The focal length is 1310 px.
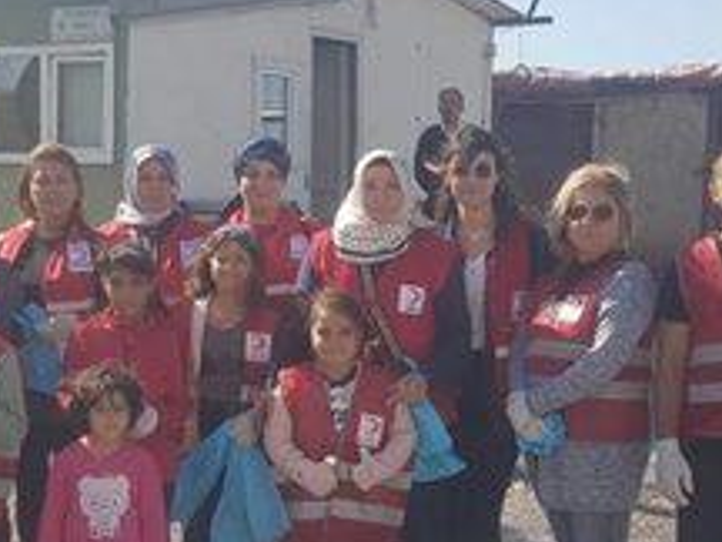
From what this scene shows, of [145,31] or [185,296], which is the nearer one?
[185,296]

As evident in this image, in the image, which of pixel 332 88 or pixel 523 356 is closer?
pixel 523 356

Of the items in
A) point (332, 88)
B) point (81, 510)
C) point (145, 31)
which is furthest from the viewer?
point (332, 88)

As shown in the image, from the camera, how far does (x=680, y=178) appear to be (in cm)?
2080

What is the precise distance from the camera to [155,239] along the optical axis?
524cm

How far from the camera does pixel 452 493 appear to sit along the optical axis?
458 cm

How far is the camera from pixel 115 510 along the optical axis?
4134 millimetres

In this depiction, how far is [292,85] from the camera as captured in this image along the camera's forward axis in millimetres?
13843

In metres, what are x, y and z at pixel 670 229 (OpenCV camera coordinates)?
(4.72, -0.65, 20.80)

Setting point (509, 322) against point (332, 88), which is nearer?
point (509, 322)

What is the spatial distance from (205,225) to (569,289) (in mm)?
1790

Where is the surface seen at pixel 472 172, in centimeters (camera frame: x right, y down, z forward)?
(37, -34, 451)

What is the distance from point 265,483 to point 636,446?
1.22 meters

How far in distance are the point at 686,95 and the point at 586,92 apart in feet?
4.98

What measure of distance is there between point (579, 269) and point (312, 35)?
10281mm

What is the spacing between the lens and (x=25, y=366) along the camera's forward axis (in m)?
4.64

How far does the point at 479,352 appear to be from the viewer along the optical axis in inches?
179

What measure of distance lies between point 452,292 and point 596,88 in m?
17.3

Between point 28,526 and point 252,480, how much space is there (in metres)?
0.92

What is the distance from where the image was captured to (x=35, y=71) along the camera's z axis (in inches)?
466

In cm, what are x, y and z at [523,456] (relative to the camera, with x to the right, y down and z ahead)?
(55, 64, 458)

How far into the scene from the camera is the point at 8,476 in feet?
13.4

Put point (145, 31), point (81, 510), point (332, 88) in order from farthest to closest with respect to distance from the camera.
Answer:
point (332, 88)
point (145, 31)
point (81, 510)
